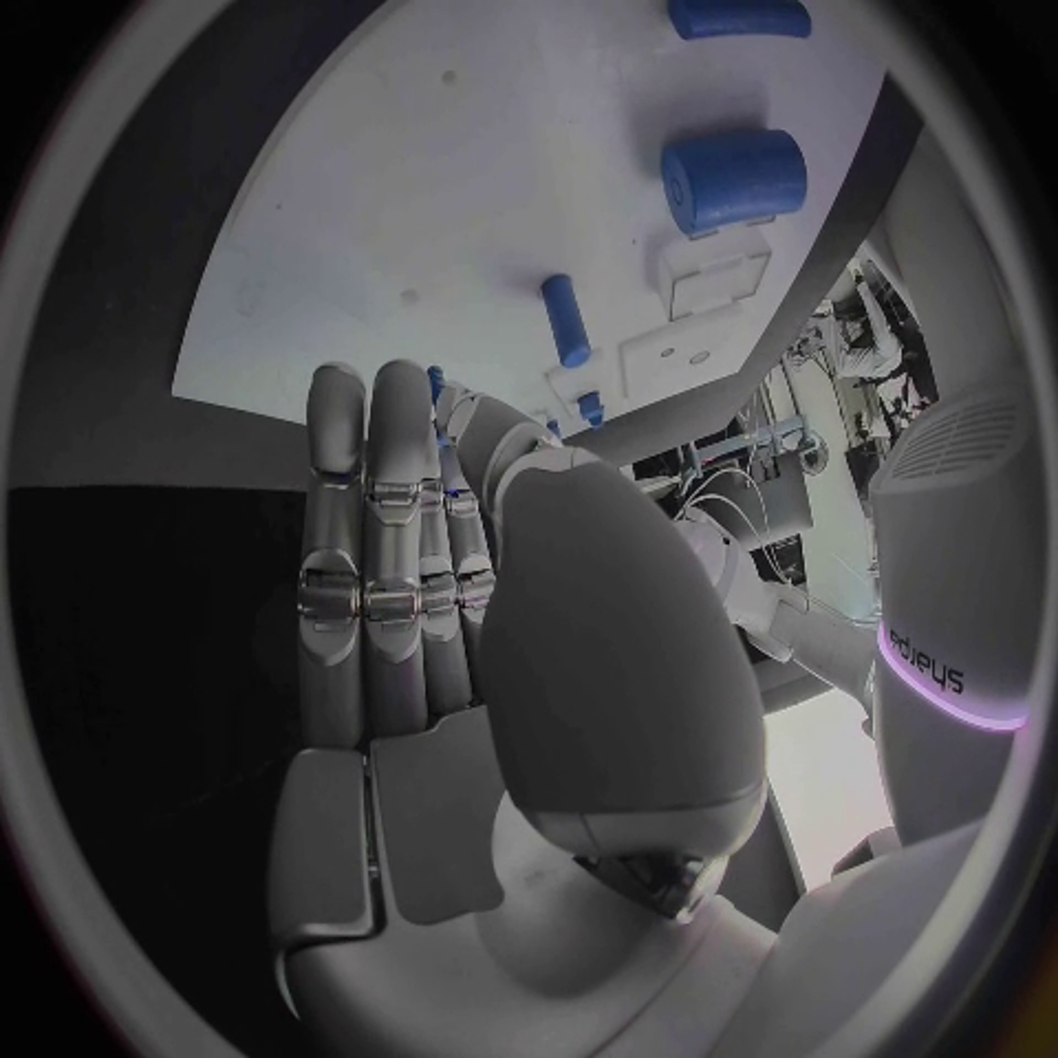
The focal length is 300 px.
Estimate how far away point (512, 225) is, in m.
0.10
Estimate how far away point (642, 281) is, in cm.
15.3
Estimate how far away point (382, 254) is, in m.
0.10
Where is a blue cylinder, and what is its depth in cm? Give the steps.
Pixel: (571, 340)
Endpoints: (554, 276), (578, 367)
Apparent span = √((578 - 554)² + (367 - 276)²) = 94 px
Real span ≈ 4.2 cm
Depth = focal length · real span / apparent span = 300 · 4.2 / 94 = 13.4 cm
